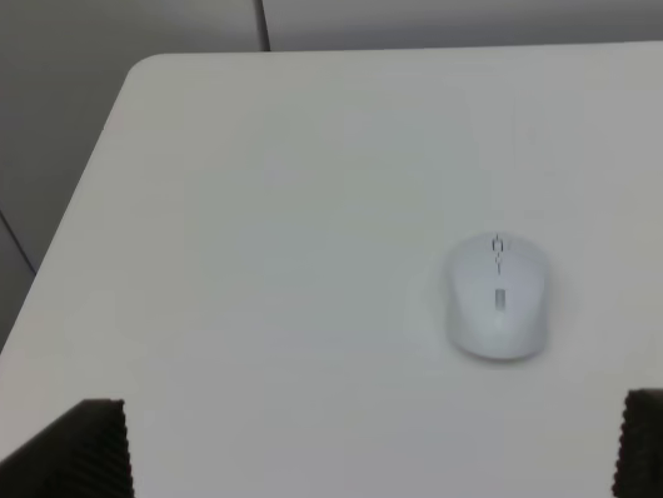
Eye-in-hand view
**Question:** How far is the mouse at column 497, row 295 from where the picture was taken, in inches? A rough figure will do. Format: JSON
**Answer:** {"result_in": 18}

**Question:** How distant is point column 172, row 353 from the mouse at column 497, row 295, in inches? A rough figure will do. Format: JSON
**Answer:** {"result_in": 8}

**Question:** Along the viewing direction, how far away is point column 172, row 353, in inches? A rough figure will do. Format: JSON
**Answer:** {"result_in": 18}

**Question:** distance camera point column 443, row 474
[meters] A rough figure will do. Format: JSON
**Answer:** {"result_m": 0.40}

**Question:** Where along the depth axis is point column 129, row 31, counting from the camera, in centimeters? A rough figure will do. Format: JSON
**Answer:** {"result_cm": 69}

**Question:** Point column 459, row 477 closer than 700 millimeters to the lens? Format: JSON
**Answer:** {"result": true}

